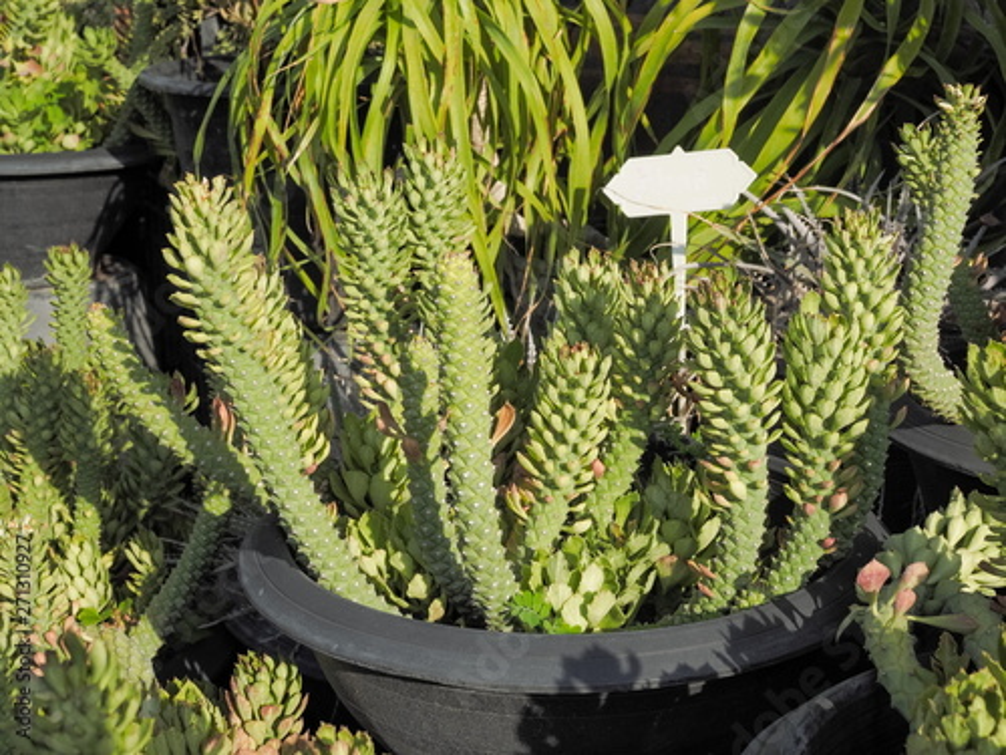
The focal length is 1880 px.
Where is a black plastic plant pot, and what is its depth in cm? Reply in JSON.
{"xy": [194, 111], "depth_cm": 142.6}
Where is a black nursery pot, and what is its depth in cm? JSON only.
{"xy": [938, 456], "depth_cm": 95.2}
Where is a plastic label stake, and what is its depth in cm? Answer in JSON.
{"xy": [679, 192], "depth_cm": 99.0}
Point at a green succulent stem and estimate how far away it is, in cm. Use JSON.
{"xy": [262, 371], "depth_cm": 83.6}
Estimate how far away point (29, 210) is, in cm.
159.6
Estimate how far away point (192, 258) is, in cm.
79.4
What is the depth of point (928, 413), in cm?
98.3
